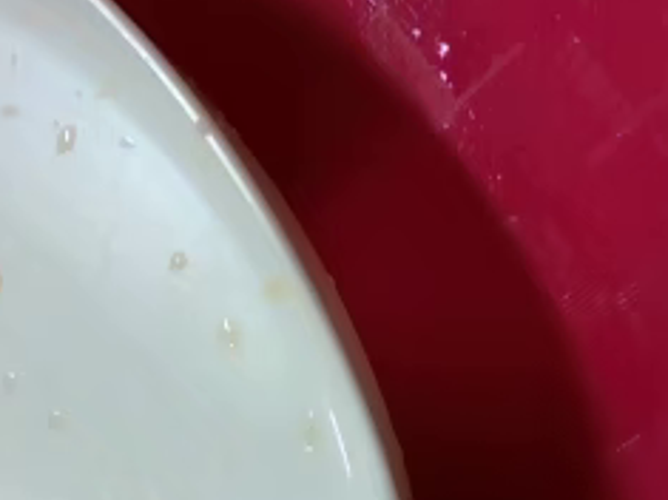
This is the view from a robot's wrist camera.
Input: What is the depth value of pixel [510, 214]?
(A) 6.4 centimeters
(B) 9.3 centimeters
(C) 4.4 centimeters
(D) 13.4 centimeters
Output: B
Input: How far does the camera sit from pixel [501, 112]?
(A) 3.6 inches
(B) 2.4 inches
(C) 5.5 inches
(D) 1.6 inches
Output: A
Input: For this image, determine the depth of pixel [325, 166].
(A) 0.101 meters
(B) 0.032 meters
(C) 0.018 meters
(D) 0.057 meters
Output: A
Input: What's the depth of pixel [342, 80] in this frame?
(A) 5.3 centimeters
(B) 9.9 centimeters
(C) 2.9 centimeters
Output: B
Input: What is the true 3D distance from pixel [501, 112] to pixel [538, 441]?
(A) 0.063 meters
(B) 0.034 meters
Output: B
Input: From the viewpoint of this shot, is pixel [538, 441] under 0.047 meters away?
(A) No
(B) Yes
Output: A
